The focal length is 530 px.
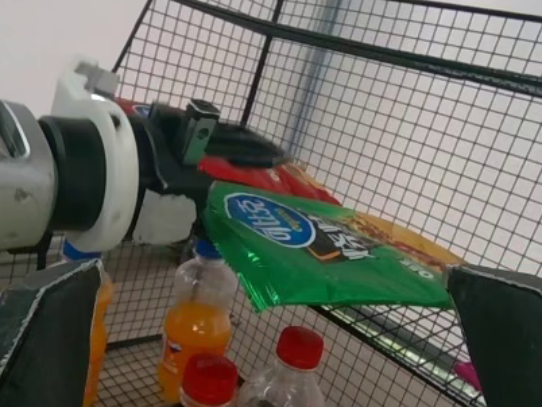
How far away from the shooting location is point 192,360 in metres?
0.294

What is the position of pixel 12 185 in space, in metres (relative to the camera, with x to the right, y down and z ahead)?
(-0.094, -0.007, 0.188)

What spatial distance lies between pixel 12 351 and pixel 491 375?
0.244ft

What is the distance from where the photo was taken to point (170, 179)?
0.757 ft

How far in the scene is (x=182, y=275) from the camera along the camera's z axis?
1.452ft

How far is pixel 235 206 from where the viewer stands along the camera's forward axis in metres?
0.278

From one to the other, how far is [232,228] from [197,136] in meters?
0.047

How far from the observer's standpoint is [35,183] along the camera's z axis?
194 millimetres

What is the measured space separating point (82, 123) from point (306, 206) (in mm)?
149

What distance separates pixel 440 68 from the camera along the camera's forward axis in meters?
0.284

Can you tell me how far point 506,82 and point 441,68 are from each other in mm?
32

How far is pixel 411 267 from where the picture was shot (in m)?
0.293

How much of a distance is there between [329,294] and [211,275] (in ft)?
0.739

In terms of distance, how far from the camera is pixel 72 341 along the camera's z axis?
0.082 m

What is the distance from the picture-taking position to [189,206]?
24.5cm

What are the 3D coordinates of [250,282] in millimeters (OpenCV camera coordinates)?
(-9, 34, 225)

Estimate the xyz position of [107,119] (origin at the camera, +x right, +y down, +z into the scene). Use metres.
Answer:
(-0.067, -0.034, 0.214)

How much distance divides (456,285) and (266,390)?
0.879ft
